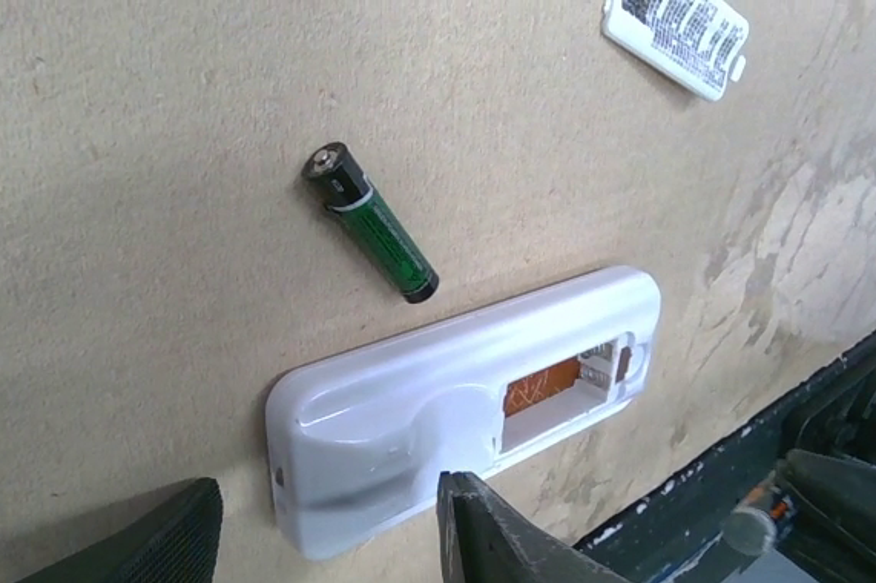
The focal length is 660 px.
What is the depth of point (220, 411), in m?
0.14
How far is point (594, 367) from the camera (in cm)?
20.0
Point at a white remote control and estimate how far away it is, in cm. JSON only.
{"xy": [434, 415], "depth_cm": 15.7}
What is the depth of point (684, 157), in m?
0.21
